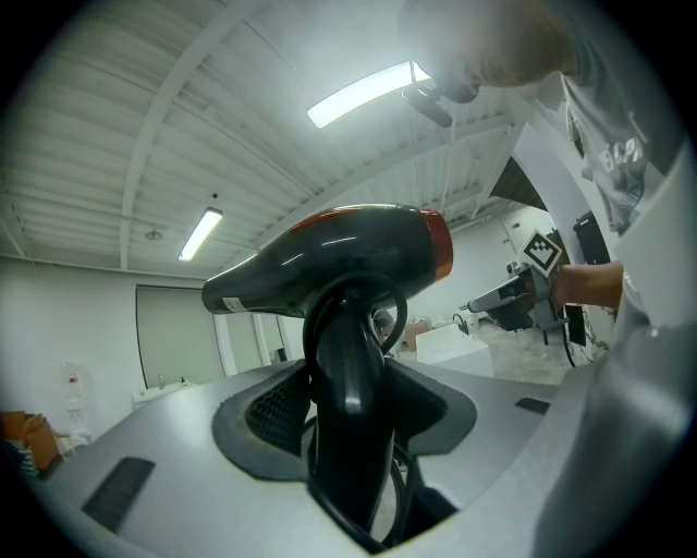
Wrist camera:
<question>What depth would a depth sensor at the camera report for point (270,316)?
1) 12.3 metres
2) 2.9 metres
3) 7.5 metres
4) 4.6 metres</question>
<answer>4)</answer>
<question>Estimate the real-world distance between point (270,316) and point (405,143).
1) 1.7 metres
2) 5.1 metres
3) 2.9 metres</question>
<answer>2)</answer>
<question>Of point (235,319) and point (237,205), which lies nearer to the camera?
1) point (235,319)
2) point (237,205)</question>
<answer>2)</answer>
<question>Which sits in front relative to the camera, point (437,316) or point (405,143)?
1) point (437,316)
2) point (405,143)</question>
<answer>2)</answer>
<question>Are the camera and point (475,177) separated by more than 1 metre?
1) Yes
2) No</question>
<answer>1)</answer>
<question>What's the camera depth reading for point (197,320)?
1) 4.0 metres
2) 2.7 metres</question>
<answer>2)</answer>
